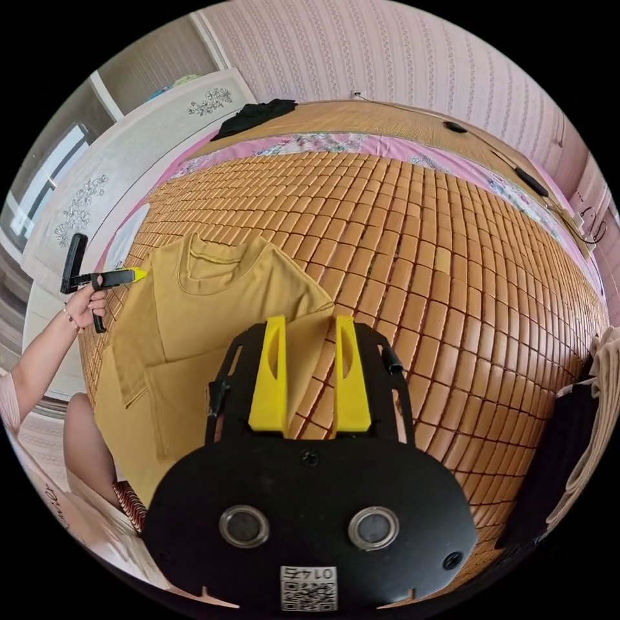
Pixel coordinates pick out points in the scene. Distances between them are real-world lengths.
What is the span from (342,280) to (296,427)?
15.3 cm

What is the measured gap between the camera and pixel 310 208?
0.772ft

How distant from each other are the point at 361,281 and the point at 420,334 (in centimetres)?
8.0

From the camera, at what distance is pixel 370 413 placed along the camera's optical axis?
0.06 metres

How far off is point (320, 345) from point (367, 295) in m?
0.07

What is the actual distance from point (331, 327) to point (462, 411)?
15.5 cm

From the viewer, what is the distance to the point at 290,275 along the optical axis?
0.20m

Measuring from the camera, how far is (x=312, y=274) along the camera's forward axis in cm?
19.9

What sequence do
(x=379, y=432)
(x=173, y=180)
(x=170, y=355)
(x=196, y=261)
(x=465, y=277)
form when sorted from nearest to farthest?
(x=379, y=432) < (x=465, y=277) < (x=170, y=355) < (x=196, y=261) < (x=173, y=180)

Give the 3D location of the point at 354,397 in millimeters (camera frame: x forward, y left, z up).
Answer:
(67, -17, -32)

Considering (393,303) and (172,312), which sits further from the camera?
(172,312)

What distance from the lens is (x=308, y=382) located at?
162 mm

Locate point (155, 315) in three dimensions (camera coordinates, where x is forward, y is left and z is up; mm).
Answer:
(230, 254, 4)

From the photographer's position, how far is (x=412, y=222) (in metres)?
0.20

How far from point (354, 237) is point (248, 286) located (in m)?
0.14

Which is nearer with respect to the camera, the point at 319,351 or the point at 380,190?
the point at 319,351

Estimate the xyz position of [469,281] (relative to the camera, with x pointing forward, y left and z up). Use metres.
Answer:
(0.159, -0.181, 0.042)

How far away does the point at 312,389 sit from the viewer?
0.16 m

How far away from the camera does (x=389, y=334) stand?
0.528ft

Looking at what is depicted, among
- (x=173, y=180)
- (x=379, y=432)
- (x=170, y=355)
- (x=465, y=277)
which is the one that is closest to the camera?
(x=379, y=432)

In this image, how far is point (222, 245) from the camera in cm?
25.0

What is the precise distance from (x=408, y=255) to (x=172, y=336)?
324mm
